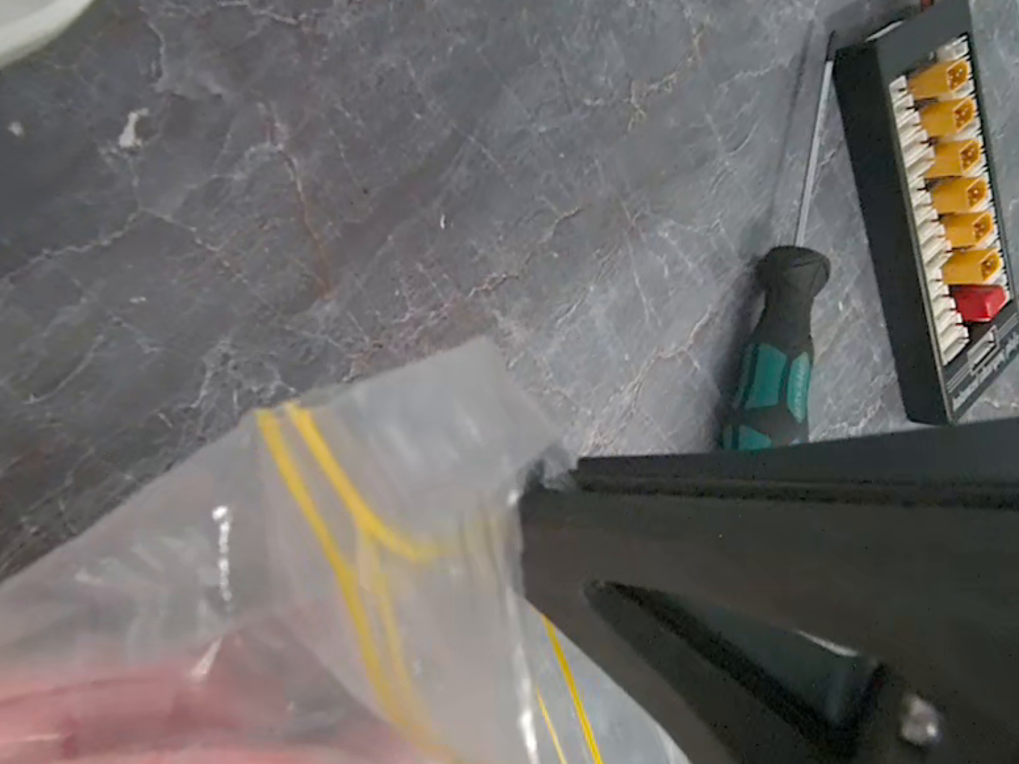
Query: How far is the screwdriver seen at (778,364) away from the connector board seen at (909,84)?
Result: 11.5 cm
